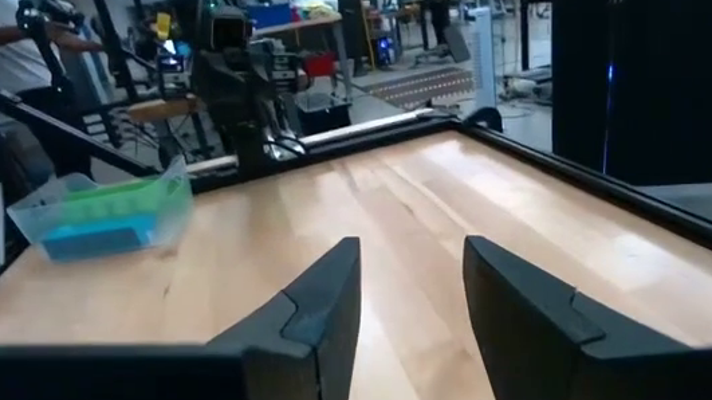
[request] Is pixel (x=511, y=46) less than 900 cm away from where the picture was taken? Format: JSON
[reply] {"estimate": true}
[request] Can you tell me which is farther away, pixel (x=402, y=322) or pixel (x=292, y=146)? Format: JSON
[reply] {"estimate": "pixel (x=292, y=146)"}
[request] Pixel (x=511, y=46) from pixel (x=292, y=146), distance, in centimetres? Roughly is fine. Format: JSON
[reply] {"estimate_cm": 354}
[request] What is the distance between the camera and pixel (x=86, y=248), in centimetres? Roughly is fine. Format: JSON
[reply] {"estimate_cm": 55}
